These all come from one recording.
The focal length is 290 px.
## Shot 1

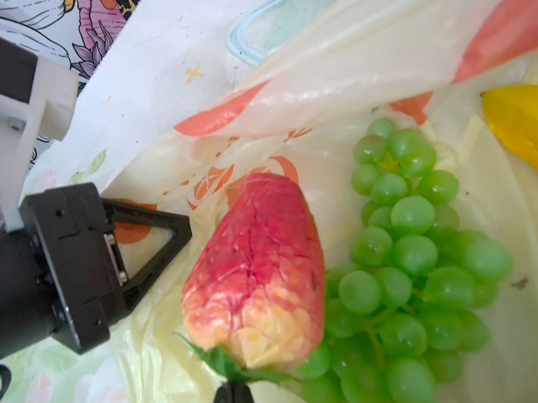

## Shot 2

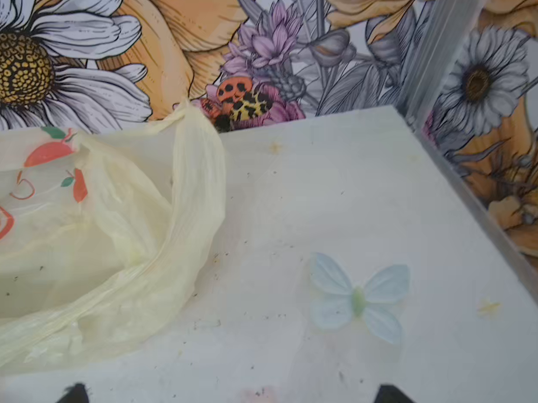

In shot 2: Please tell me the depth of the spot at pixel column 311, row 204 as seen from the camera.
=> 382 millimeters
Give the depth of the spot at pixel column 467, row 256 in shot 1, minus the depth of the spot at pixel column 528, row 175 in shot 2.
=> -247 millimeters
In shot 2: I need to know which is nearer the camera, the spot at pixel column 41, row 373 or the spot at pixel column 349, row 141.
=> The spot at pixel column 41, row 373
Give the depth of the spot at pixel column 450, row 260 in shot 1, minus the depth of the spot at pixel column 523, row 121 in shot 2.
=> -244 millimeters
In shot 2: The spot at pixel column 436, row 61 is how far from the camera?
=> 482 millimeters
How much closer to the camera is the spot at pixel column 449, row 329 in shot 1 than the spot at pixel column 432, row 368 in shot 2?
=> 139 millimeters
